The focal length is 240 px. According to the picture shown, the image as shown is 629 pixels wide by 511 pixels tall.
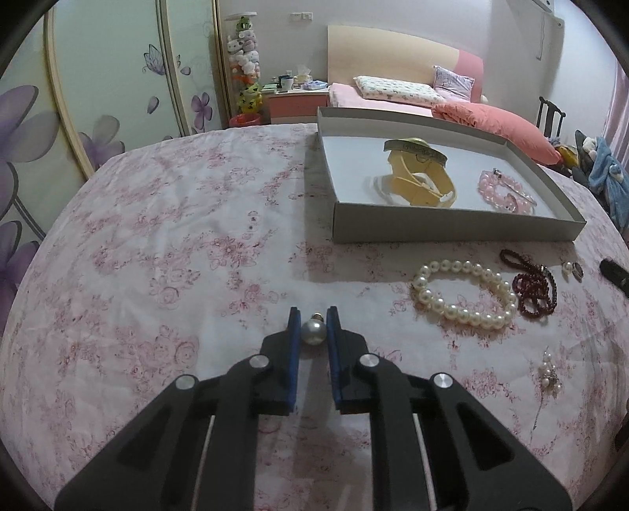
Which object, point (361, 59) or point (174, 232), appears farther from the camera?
point (361, 59)

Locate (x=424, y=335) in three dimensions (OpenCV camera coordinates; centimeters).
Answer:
(6.2, 4.5, 12.0)

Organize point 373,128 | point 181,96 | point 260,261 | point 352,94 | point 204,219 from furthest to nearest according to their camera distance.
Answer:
point 352,94
point 181,96
point 373,128
point 204,219
point 260,261

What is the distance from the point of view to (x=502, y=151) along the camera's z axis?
0.919ft

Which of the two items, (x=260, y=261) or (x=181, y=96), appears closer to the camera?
(x=260, y=261)

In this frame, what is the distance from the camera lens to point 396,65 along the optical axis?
4.733 ft

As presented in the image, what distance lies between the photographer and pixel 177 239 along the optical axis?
167 mm

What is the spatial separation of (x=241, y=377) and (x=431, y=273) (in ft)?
0.43

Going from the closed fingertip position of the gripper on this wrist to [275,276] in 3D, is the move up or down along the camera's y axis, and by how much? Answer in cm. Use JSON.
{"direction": "up", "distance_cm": 2.2}

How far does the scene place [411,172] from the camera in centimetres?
19.9

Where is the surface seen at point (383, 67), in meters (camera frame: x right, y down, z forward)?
(0.566, -1.548, 1.470)

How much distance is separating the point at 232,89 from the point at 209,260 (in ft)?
6.81

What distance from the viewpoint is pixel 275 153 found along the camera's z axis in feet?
0.82

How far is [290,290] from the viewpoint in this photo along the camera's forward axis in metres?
0.14

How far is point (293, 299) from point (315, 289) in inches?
0.57

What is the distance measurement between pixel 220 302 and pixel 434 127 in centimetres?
34.0

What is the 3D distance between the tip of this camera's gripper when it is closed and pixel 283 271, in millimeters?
36

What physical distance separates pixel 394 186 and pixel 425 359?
0.13 meters

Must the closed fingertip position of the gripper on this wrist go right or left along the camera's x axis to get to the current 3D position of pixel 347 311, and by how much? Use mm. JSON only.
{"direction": "right", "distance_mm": 19}

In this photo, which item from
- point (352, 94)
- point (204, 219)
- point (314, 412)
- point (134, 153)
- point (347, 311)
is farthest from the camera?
point (352, 94)

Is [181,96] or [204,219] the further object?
[181,96]

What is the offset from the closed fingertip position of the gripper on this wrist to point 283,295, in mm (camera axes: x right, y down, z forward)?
(-17, -12, 7)

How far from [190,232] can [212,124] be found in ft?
5.91

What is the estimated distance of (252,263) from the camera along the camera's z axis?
153 mm

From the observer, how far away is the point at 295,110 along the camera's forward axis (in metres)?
1.57

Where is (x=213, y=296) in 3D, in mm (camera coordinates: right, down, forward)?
(-61, 25, 136)

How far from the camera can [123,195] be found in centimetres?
21.6
